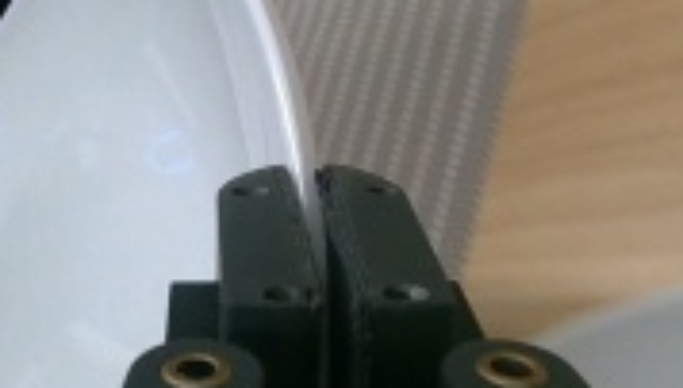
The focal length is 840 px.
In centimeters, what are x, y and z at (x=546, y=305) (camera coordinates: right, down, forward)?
(4.9, 2.7, 21.0)

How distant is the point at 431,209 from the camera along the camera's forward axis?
0.253 m

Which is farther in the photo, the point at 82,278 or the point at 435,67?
the point at 435,67

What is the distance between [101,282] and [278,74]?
103 millimetres

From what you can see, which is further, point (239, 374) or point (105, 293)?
point (105, 293)

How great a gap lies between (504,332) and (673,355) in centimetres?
6.3

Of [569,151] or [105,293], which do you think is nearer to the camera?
[105,293]

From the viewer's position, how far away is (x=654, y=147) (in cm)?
20.8

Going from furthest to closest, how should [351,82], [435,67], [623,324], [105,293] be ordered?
[351,82]
[435,67]
[105,293]
[623,324]

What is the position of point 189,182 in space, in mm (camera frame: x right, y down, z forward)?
(-32, -2, 171)

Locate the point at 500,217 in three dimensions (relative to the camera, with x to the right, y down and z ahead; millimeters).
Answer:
(42, 6, 232)

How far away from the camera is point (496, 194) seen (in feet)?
0.776

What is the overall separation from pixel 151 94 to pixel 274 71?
0.078 metres

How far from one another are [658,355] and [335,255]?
0.092 m

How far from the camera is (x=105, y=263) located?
0.195 m

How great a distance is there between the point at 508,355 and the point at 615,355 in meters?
0.096

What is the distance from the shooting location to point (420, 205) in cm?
25.7

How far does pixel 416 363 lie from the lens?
7.7cm

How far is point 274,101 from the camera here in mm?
115

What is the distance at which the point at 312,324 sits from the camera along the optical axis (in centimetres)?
7.7

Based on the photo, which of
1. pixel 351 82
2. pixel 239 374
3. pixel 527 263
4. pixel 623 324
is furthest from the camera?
pixel 351 82

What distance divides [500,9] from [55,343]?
16.7 centimetres

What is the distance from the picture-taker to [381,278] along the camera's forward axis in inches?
3.14
